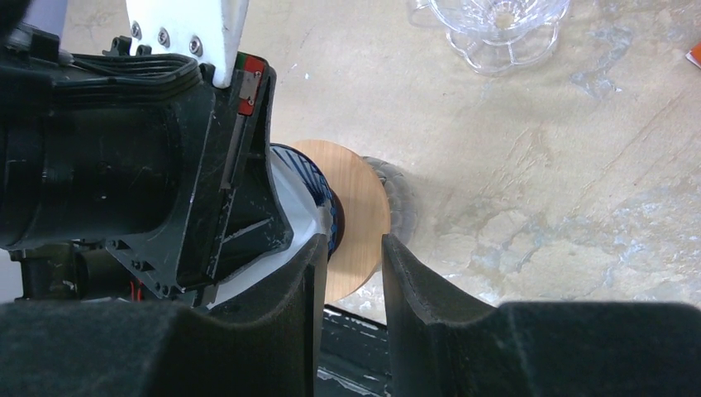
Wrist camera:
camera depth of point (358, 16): 14.5 inches
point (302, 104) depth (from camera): 15.4 inches
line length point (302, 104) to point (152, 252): 11.4 inches
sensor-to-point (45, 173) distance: 3.6 inches
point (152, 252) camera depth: 5.2 inches
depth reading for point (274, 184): 6.9 inches
